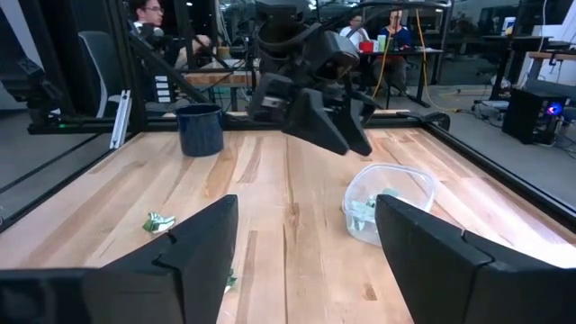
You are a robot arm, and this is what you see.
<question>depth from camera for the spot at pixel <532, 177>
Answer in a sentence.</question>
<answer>The spot at pixel <532, 177> appears at a camera distance of 222.4 cm.</answer>
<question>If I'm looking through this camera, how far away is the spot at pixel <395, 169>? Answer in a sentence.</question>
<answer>The spot at pixel <395, 169> has a depth from the camera of 49.0 cm.</answer>
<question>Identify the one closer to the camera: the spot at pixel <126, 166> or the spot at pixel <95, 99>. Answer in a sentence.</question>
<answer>Between the spot at pixel <126, 166> and the spot at pixel <95, 99>, the one that comes first in depth is the spot at pixel <126, 166>.</answer>
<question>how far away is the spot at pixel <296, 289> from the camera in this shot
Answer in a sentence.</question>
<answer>From where the picture was taken, the spot at pixel <296, 289> is about 29.2 cm away.</answer>
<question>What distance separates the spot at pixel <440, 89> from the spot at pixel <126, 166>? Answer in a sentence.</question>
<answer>The spot at pixel <126, 166> lies at a distance from the spot at pixel <440, 89> of about 485.0 cm.</answer>
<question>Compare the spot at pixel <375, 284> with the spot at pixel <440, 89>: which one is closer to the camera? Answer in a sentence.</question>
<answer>In the depth comparison of the spot at pixel <375, 284> and the spot at pixel <440, 89>, the closer one is the spot at pixel <375, 284>.</answer>
